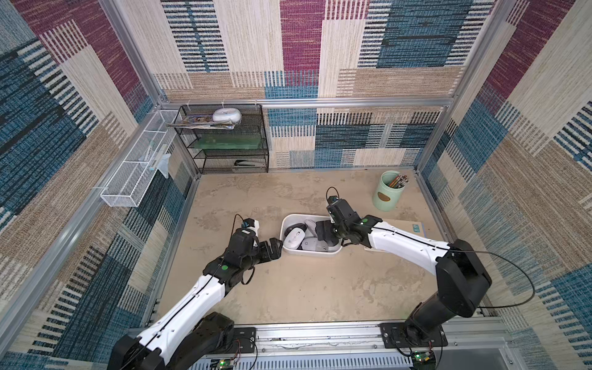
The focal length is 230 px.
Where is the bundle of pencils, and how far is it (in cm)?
(400, 180), 94.1 cm
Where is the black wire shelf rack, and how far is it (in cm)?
(213, 154), 117.1 cm
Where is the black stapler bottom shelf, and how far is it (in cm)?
(246, 162), 111.6 cm
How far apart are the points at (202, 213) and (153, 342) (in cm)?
69.5
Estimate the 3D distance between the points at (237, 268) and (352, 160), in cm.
86.4
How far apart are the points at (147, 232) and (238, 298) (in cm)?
42.1
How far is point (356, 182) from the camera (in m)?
1.20
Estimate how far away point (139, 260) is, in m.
0.83
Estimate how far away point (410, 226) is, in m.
1.01
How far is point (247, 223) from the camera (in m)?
0.75
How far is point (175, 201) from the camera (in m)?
1.08
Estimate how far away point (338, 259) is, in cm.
92.7
